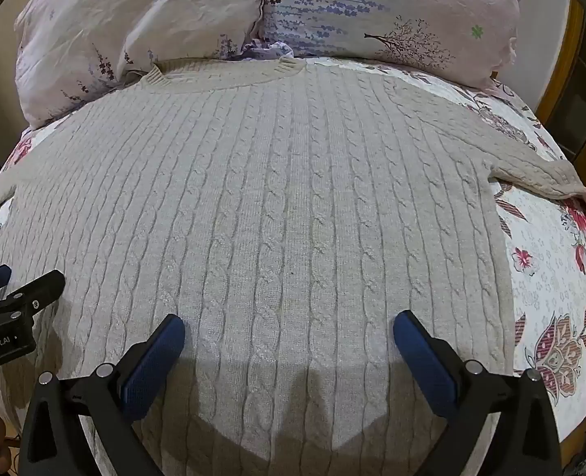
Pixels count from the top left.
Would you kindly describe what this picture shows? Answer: A cable-knit sweater is laid out flat on a floral-patterned bed cover with pillows behind it, and black gripper fingers are visible at the near edge.
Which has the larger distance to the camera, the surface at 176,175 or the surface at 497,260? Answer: surface at 176,175
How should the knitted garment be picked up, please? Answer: Gently, without snagging or stretching the knit
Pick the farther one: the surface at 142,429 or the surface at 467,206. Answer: surface at 467,206
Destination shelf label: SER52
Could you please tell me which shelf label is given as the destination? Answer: SER52
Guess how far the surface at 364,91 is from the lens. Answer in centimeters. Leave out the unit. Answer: 22.4
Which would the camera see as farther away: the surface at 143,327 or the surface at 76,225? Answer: surface at 76,225
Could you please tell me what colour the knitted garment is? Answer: Light grey-beige
